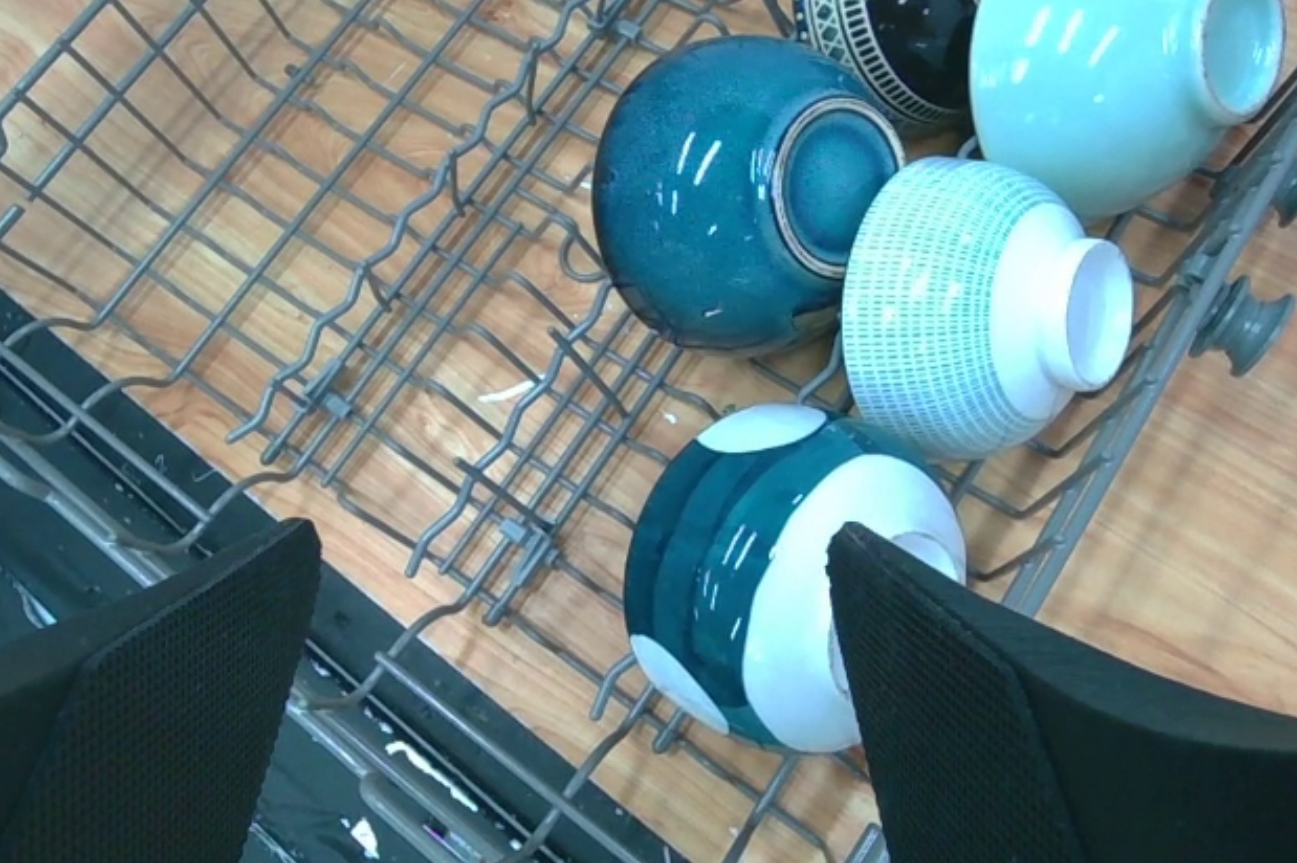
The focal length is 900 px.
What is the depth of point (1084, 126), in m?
0.311
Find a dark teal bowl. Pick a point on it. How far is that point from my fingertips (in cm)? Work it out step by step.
Where the fingertips would meet: pixel (569, 540), depth ≈ 14.9 cm
Dark teal bowl: pixel (753, 153), depth ≈ 29.1 cm
Forward = object depth - fingertip depth = 29.1 - 14.9 = 14.2 cm
Right of the fingertips ≈ 5.4 cm
Down from the fingertips ≈ -10.6 cm
Distance = √(forward² + right² + down²) = √(14.2² + 5.4² + (-10.6)²) = 18.5 cm
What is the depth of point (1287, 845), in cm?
5.1
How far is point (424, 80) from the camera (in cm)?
46.6
